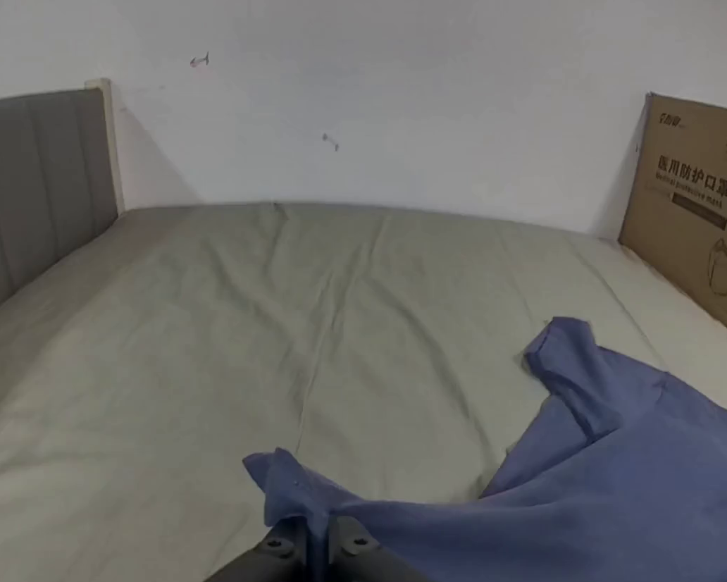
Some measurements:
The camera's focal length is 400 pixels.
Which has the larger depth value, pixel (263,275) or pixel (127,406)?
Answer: pixel (263,275)
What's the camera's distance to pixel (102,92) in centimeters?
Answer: 82.8 centimetres
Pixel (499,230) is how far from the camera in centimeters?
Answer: 98.1 centimetres
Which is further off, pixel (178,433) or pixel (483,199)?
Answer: pixel (483,199)
